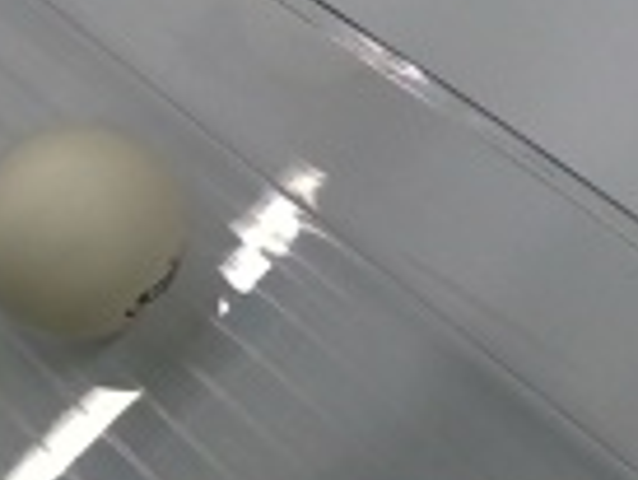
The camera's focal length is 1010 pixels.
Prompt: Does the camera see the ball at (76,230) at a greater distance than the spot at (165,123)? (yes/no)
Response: no

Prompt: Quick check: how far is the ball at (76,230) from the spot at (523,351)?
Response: 3.6 in

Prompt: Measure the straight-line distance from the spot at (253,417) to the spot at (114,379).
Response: 1.2 in

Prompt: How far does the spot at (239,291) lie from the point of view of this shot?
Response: 8.3 in

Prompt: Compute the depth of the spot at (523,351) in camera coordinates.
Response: 8.0 in

